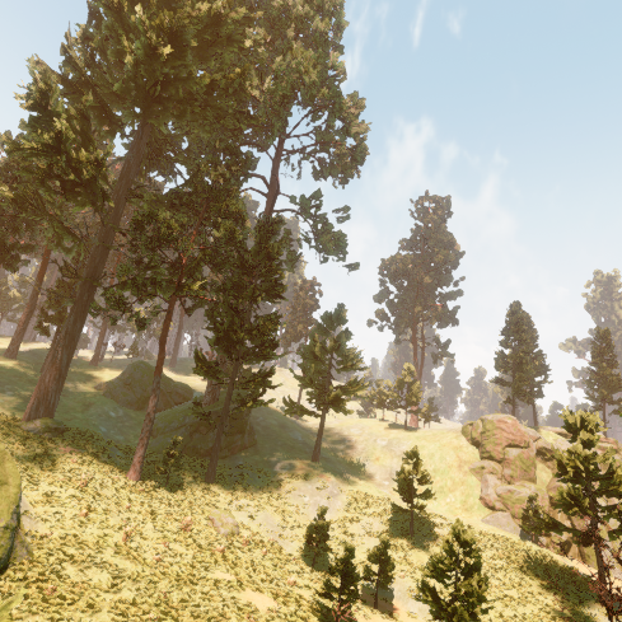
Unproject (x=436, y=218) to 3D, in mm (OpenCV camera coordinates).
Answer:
(22376, -16597, 74477)

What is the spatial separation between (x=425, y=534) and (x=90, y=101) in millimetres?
42848

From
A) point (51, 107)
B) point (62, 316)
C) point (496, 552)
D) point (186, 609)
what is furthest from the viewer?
point (62, 316)

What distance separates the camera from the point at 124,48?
1295 inches

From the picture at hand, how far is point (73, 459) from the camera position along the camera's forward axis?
25.7 meters

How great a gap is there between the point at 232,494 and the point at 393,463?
21.3 meters

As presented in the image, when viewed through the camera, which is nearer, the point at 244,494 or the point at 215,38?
the point at 244,494

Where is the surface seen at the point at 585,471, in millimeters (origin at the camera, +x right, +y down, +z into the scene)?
(17164, 10091, 26474)

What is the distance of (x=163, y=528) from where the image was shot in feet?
72.4

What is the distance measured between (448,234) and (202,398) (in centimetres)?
5075

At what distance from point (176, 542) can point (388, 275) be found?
57306 millimetres

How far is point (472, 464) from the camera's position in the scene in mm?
42710

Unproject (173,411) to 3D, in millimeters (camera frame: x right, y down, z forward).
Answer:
(-13796, 10064, 39881)

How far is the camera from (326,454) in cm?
4569

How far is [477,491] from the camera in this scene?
40.2 metres

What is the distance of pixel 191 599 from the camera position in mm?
16746

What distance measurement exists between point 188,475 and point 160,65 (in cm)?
3407

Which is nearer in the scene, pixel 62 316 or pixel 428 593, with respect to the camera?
pixel 428 593

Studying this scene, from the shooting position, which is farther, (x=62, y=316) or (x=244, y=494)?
(x=62, y=316)

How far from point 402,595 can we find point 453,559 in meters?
8.33

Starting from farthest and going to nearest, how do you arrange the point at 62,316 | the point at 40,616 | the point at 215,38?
the point at 62,316 → the point at 215,38 → the point at 40,616

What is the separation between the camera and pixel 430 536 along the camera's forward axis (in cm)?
3085

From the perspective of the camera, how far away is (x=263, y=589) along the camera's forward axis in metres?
19.0
